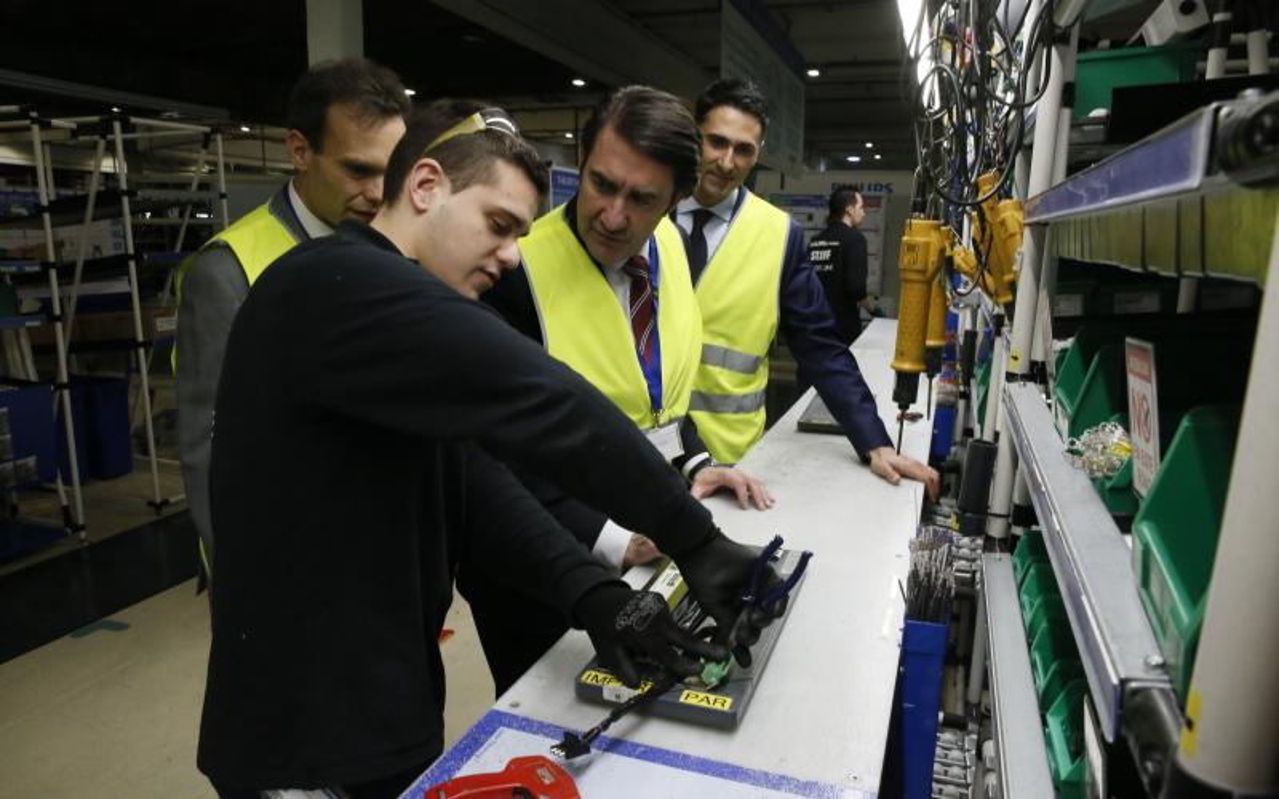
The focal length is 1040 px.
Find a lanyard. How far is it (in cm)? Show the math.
Pixel: (656, 342)
Endpoints: (651, 237), (654, 422)
Size in the image = √((654 − 651)² + (422 − 237)²) = 185 px
Actual size ≈ 31.3 cm
Distance = focal length × actual size ÷ size in the image = 1040 × 31.3 ÷ 185 = 176.0 cm
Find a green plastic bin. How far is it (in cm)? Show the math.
Pixel: (1183, 534)
Endpoints: (1174, 687), (1203, 409)
Size in the image = √((1203 − 1174)² + (687 − 409)²) = 280 px
Actual size ≈ 25.7 cm
Distance = focal length × actual size ÷ size in the image = 1040 × 25.7 ÷ 280 = 95.5 cm
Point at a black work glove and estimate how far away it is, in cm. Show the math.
Pixel: (640, 633)
Endpoints: (574, 604), (723, 659)
Size in the image = √((723 − 574)² + (659 − 604)²) = 159 px
Actual size ≈ 18.5 cm
Distance = focal length × actual size ÷ size in the image = 1040 × 18.5 ÷ 159 = 121.0 cm
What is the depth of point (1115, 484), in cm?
119.6
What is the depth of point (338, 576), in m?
1.149
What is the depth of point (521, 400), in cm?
103.9
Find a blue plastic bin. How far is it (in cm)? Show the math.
Pixel: (107, 425)
Endpoints: (103, 377), (111, 477)
Size in the image = √((111 − 103)² + (477 − 377)²) = 100 px
Actual size ≈ 45.5 cm
Distance = focal length × actual size ÷ size in the image = 1040 × 45.5 ÷ 100 = 473.2 cm
